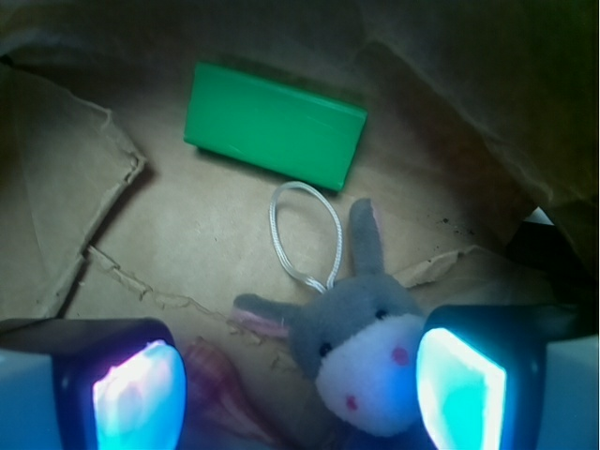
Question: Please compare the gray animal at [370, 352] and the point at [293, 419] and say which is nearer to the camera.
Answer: the gray animal at [370, 352]

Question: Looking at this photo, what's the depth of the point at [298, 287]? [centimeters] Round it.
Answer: 11 cm

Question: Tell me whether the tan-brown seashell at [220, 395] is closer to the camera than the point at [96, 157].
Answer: yes

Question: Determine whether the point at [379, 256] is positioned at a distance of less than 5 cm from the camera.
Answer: no

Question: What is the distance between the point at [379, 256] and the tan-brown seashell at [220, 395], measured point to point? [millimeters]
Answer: 62 mm

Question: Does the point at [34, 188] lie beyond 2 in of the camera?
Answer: yes

